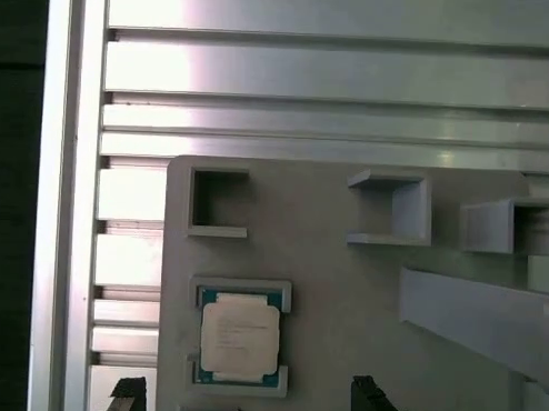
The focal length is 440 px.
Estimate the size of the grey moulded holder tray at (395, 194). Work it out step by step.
True size ≈ 3.9 cm
Edge pixels: (389, 244), (390, 168)
Apparent size = √((390 − 389)² + (244 − 168)²) = 76 px
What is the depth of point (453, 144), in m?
0.271
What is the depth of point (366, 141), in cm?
27.1
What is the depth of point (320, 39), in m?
0.274
